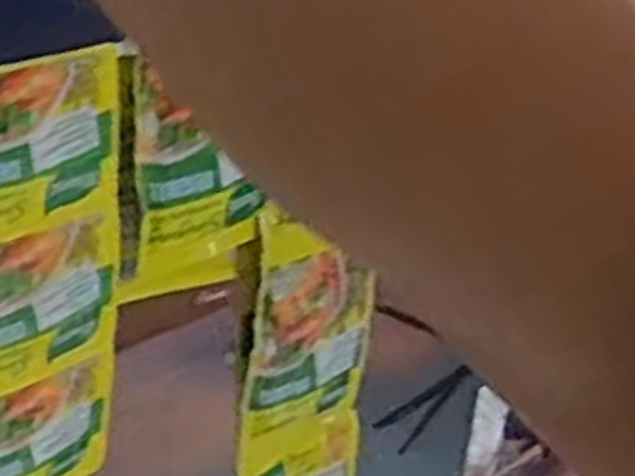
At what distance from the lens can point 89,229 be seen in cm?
44.9

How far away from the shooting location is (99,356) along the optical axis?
1.554ft

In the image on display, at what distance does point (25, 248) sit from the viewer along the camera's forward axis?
427mm

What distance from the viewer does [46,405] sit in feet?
1.503

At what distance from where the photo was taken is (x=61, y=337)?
45.2 cm
